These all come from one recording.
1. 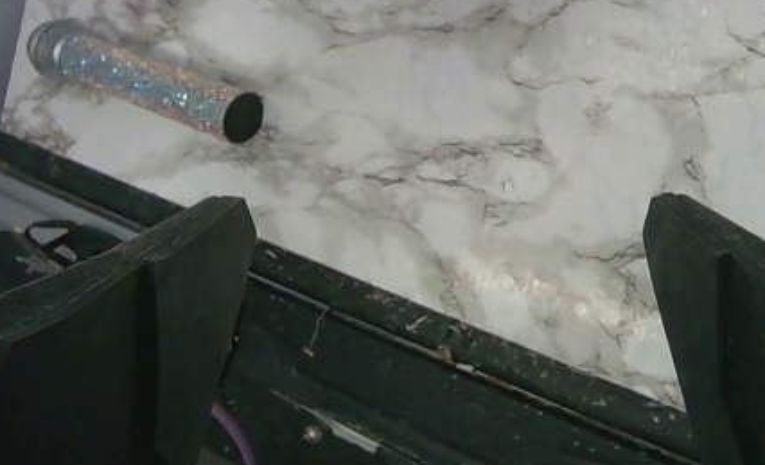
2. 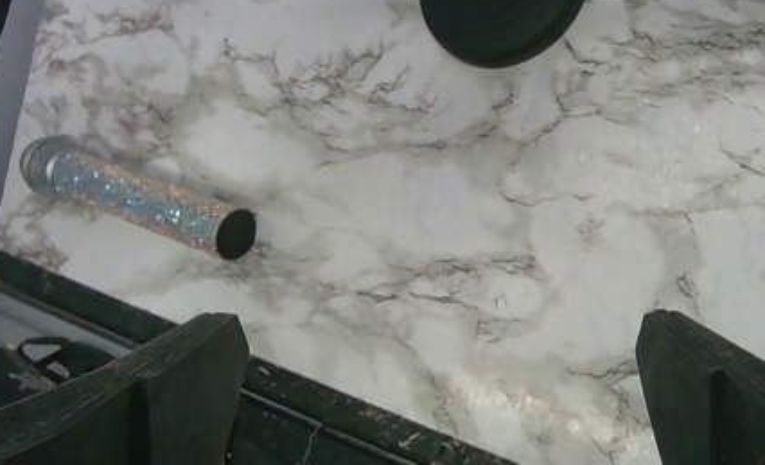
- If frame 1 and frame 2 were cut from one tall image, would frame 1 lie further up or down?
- down
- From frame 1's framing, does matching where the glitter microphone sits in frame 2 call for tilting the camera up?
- yes
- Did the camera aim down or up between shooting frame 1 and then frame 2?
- up
